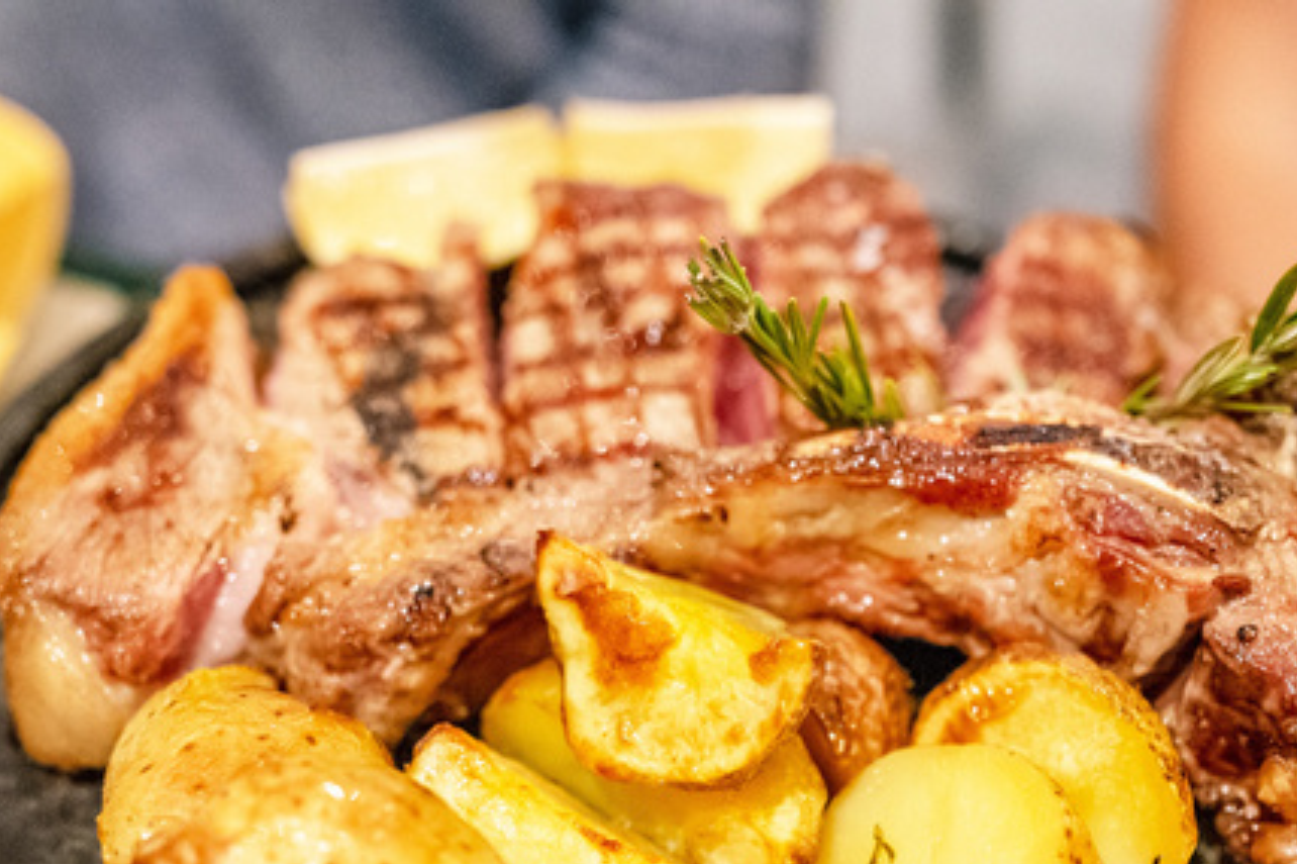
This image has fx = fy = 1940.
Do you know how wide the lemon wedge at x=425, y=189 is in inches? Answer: 1.3 inches
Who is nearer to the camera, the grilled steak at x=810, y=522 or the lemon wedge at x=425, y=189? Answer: the grilled steak
